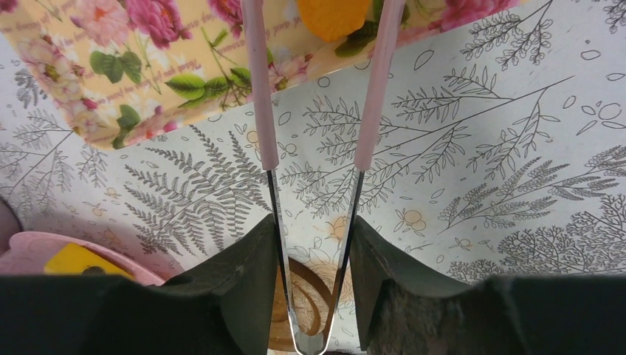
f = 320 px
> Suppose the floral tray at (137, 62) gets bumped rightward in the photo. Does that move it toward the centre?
yes
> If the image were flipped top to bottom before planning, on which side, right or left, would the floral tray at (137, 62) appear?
left
